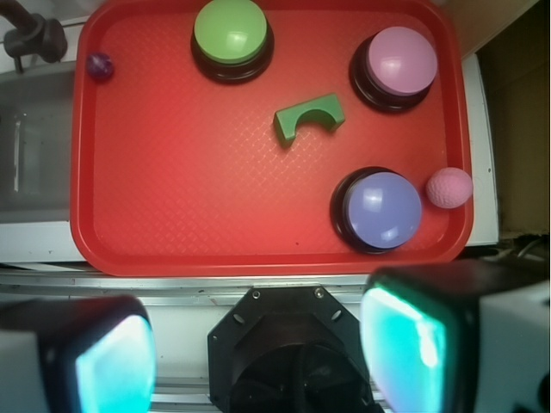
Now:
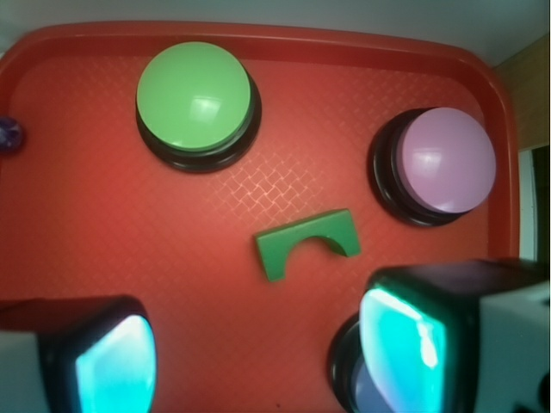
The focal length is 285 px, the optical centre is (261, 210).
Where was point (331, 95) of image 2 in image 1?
[321, 30]
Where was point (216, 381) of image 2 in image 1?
[252, 224]
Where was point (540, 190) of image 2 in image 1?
[487, 91]
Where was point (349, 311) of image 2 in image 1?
[342, 172]
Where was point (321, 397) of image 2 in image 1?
[327, 235]
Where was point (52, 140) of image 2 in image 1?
[132, 70]
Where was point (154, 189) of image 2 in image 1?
[204, 97]
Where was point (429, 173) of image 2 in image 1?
[388, 67]
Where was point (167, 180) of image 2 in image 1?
[213, 90]
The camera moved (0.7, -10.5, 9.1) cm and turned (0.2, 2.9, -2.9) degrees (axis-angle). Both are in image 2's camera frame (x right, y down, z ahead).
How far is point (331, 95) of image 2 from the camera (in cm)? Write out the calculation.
Same point in image 1: (321, 30)
Lens distortion: too large to triangulate
Estimated depth: about 21.0 cm
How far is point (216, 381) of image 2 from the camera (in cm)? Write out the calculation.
Same point in image 1: (252, 224)
Lens distortion: small
Corrected for the turn = (252, 224) rotated by (-0.2, -2.9, 2.9) degrees = (237, 224)
Disparity in y = 224 - 381 = -157 px
Pixels from centre = 224 - 210 = 14 px
Depth = (focal length * move down - pixels from centre * move ahead) / disparity = (285 * (-10.5) - 14 * 9.1) / (-157) = (-2992.5 - 127.4) / (-157) = -3119.9 / (-157) = 19.9 cm
